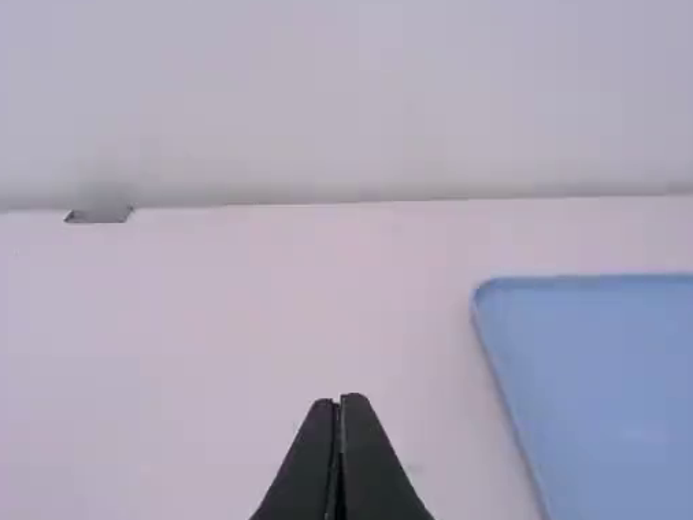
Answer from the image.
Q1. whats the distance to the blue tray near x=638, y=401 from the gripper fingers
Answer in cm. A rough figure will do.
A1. approximately 32 cm

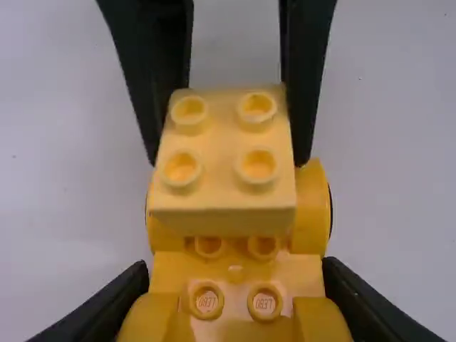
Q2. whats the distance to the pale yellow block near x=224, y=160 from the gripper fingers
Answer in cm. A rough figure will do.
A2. approximately 5 cm

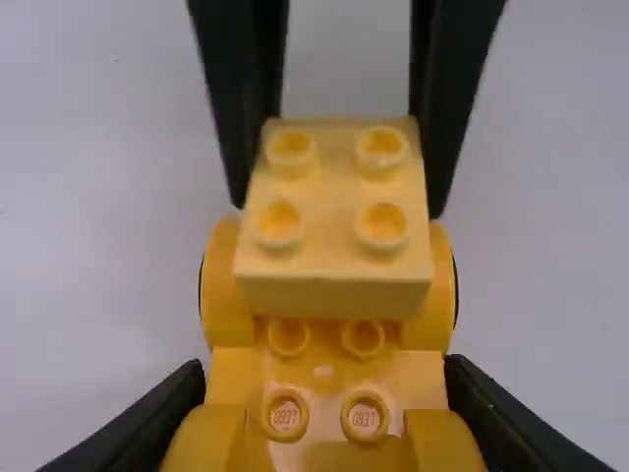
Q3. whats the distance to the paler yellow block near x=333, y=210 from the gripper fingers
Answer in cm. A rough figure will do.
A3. approximately 5 cm

